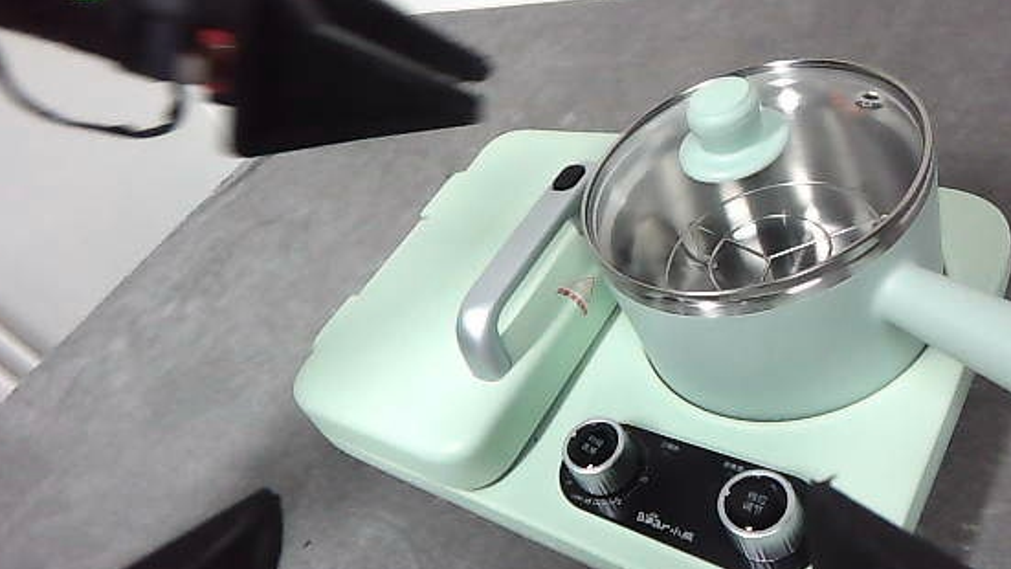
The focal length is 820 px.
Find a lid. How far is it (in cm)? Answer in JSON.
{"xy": [742, 199], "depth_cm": 36.8}
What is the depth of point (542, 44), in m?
0.868
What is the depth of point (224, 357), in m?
0.716
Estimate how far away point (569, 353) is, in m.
0.453
